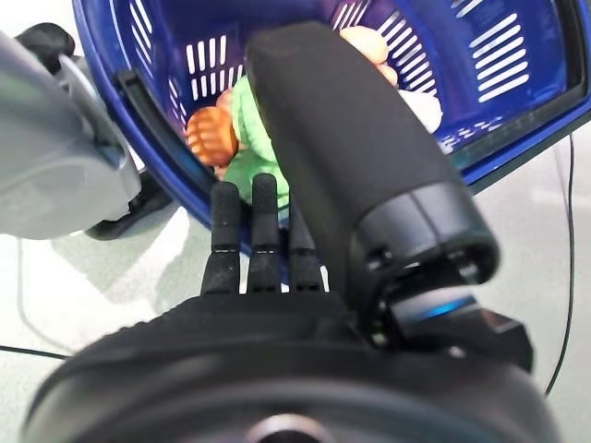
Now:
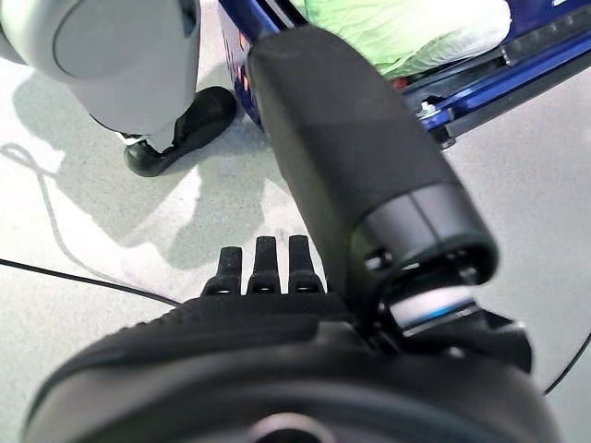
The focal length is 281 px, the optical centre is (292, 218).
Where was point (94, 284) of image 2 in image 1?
[38, 355]
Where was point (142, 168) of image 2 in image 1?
[98, 233]
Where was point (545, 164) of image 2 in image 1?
[495, 222]
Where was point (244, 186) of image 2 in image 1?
[203, 248]
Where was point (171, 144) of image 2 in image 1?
[127, 211]
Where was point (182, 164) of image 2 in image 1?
[140, 227]
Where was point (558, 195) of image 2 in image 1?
[509, 250]
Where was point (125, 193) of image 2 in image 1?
[78, 257]
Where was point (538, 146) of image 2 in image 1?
[488, 205]
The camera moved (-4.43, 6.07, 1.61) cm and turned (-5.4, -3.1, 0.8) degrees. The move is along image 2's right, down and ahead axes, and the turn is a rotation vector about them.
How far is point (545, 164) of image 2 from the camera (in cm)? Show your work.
In image 1: (495, 222)
Lens distortion: small
With the camera's turn undone = (495, 222) rotated by (5.4, 3.1, -0.8) degrees = (520, 192)
Disparity in y = 192 - 164 = 28 px
Pixels from centre = 192 - 218 = -26 px
Depth = (focal length * move down - pixels from centre * move ahead) / disparity = (281 * 6.07 - (-26) * 1.61) / 28 = (1705.67 - (-41.86)) / 28 = 1747.53 / 28 = 62.4 cm
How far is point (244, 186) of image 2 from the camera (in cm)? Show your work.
In image 1: (203, 248)
Lens distortion: small
With the camera's turn undone = (203, 248) rotated by (5.4, 3.1, -0.8) degrees = (220, 222)
Disparity in y = 222 - 186 = 36 px
Pixels from centre = 222 - 218 = 4 px
Depth = (focal length * move down - pixels from centre * move ahead) / disparity = (281 * 6.07 - 4 * 1.61) / 36 = (1705.67 - 6.44) / 36 = 1699.23 / 36 = 47.2 cm
